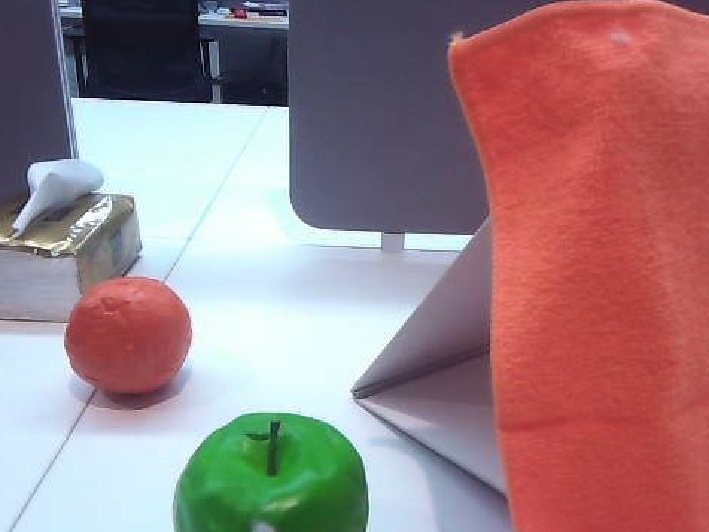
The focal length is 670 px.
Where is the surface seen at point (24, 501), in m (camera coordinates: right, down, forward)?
(-0.164, 0.117, 0.331)

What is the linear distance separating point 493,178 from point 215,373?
0.257m

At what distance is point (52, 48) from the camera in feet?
1.939

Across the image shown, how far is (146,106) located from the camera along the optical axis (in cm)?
125.8

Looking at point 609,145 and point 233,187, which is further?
point 233,187

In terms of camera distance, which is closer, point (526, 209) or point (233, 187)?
point (526, 209)

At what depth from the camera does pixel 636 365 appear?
0.808 ft

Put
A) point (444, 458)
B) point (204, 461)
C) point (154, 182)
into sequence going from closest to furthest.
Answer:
point (204, 461), point (444, 458), point (154, 182)

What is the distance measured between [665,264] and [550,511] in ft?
0.333

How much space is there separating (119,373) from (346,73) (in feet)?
1.084

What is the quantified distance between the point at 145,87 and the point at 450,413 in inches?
113.70

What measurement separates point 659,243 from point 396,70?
0.388m

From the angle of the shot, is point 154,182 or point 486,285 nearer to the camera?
point 486,285

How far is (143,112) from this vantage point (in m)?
1.214

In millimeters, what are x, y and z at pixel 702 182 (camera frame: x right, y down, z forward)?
(131, -31, 259)

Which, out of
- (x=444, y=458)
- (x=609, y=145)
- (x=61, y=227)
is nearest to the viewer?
(x=609, y=145)

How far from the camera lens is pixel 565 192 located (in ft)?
0.801

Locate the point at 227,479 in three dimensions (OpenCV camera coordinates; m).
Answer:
(-0.049, 0.082, 0.257)

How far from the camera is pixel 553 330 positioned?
0.815ft

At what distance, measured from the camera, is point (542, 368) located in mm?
251

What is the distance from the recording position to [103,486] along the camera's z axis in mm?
344

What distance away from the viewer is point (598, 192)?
239mm

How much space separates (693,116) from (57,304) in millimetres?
427
